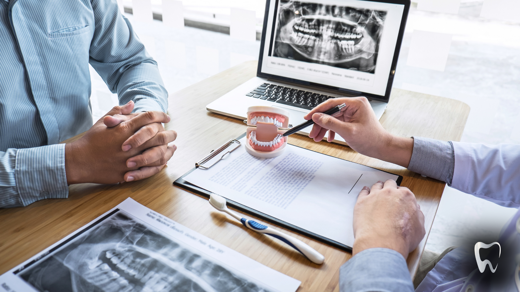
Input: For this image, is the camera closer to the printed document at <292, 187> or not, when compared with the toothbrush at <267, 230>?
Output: Nope.
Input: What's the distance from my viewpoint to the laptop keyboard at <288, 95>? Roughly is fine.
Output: About 100 cm.
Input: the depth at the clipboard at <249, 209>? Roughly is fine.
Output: About 64 cm.
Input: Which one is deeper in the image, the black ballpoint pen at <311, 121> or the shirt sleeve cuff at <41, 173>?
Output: The black ballpoint pen.
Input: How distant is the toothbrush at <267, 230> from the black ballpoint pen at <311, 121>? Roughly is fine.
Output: About 25 cm.
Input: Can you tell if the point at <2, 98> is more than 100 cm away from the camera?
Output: Nope.
